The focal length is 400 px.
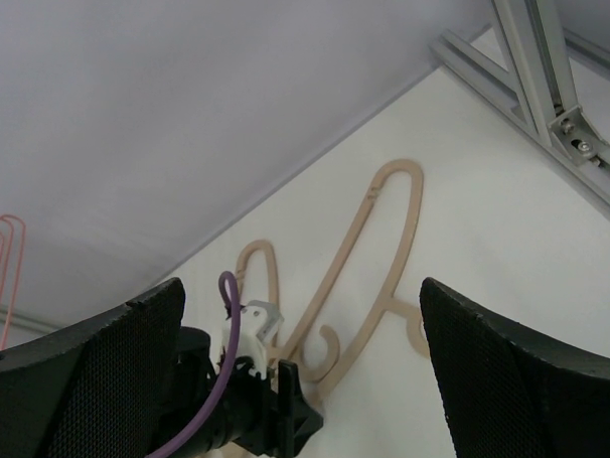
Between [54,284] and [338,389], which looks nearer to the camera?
[338,389]

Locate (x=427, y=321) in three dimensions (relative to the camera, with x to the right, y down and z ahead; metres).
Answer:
(0.043, 0.033, 0.139)

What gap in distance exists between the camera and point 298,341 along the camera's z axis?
0.564 m

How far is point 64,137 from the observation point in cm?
65.3

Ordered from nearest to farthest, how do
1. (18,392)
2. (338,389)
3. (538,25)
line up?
(18,392) < (538,25) < (338,389)

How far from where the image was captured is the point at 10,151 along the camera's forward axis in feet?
2.134

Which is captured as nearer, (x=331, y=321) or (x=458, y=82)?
(x=331, y=321)

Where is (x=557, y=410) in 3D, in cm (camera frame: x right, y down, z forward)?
(4.4, 3.2, 6.7)

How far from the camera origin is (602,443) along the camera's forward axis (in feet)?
0.194

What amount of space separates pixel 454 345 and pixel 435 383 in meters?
0.356

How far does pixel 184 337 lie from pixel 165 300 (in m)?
0.222

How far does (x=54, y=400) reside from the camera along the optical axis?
0.073 metres

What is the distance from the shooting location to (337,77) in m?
0.677

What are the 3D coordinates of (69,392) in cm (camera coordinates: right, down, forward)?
(-4.7, 3.2, 7.8)

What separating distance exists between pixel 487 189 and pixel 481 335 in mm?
455

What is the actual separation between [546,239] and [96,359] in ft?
1.522

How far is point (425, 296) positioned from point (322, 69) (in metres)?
0.597

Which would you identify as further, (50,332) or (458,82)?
(50,332)

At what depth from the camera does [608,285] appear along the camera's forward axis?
1.225 ft

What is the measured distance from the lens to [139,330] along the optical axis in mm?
109

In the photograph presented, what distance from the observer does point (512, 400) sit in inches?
3.21

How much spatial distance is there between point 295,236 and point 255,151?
7.33 inches

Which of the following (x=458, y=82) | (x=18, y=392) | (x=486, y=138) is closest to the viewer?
(x=18, y=392)
